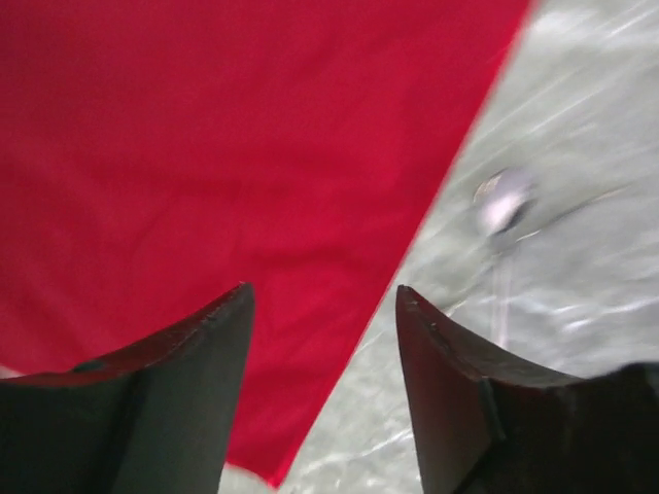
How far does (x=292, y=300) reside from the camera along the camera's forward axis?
0.31m

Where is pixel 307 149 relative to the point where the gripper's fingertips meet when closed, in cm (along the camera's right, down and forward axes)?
(-1.5, -8.3, 12.7)

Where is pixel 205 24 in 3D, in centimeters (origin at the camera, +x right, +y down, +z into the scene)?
(-8.6, -14.3, 26.1)

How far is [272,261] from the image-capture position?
30.3 cm

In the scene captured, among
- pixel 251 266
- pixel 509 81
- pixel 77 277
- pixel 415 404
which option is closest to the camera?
pixel 415 404

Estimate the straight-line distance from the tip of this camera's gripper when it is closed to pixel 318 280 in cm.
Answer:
15.5

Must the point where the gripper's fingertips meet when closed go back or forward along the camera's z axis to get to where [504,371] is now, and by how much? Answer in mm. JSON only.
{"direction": "back", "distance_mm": 77}

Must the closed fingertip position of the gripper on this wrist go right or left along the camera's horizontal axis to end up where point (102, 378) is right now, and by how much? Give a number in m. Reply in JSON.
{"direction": "left", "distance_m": 0.033}

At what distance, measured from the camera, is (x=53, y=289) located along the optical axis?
33.6cm

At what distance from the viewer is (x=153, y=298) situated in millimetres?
325

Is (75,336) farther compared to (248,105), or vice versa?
(75,336)

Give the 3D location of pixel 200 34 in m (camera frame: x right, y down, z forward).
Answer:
(-0.090, -0.138, 0.263)

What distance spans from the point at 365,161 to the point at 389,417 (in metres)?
0.21

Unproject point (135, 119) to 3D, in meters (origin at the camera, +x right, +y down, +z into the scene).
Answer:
(-0.142, -0.088, 0.283)

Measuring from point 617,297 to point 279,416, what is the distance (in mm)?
277

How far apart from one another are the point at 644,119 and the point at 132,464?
30.9 centimetres

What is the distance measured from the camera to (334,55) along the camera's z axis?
257 millimetres

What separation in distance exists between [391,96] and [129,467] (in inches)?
9.64

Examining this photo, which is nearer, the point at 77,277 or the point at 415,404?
the point at 415,404

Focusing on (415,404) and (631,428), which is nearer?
(631,428)

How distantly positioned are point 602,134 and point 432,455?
24.7 centimetres

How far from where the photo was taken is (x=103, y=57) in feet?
0.90

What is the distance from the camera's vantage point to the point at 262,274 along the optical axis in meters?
0.31

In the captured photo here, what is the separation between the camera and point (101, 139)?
0.955 ft

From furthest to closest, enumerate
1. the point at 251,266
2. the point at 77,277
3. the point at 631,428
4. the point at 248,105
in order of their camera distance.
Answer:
the point at 77,277 → the point at 251,266 → the point at 248,105 → the point at 631,428

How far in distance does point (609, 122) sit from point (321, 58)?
0.18 metres

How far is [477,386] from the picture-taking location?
61 mm
